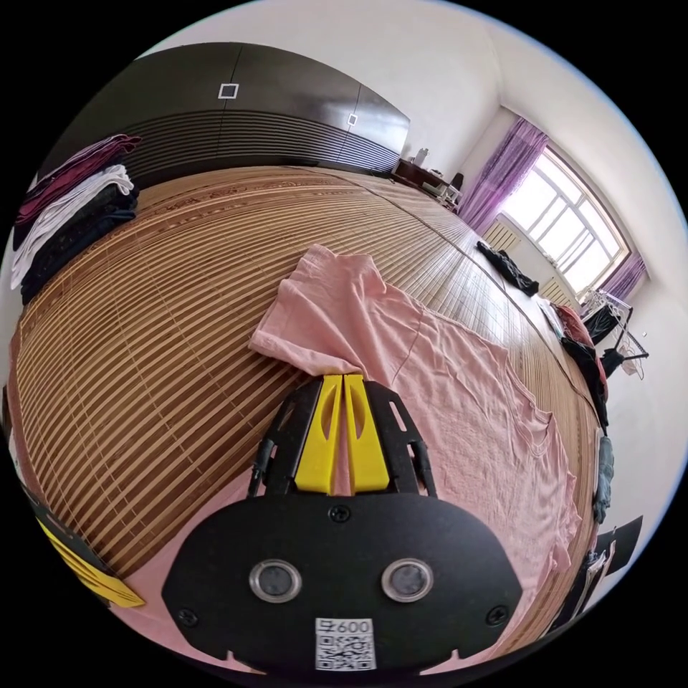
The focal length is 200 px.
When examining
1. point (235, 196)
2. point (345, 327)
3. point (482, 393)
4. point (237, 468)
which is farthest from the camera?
point (235, 196)

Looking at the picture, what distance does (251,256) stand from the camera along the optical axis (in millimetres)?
240

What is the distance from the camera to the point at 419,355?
0.247 metres

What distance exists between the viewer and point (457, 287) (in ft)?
1.313

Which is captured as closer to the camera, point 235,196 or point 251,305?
point 251,305

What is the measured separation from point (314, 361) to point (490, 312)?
1.517 ft

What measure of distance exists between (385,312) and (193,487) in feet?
0.929

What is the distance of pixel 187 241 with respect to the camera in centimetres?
21.6

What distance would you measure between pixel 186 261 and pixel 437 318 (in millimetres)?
378

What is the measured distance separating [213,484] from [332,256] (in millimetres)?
295

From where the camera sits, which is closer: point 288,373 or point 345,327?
point 288,373

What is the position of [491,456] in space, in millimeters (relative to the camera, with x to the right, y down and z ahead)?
(197, 138, 205)

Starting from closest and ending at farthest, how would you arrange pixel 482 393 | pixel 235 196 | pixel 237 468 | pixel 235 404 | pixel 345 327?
pixel 237 468 < pixel 235 404 < pixel 345 327 < pixel 482 393 < pixel 235 196

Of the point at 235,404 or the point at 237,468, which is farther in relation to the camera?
the point at 235,404

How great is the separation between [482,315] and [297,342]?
0.407m

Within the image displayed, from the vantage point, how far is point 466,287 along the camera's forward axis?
1.383 ft

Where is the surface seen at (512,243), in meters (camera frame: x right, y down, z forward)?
(3.062, -1.984, 2.576)

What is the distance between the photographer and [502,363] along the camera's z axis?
303mm

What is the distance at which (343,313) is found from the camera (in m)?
0.221

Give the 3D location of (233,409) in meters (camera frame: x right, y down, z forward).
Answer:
(-0.091, 0.047, 0.148)

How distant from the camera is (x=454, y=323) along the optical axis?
1.026 ft

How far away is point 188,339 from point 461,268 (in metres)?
0.615

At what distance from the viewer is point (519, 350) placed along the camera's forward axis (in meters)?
0.378
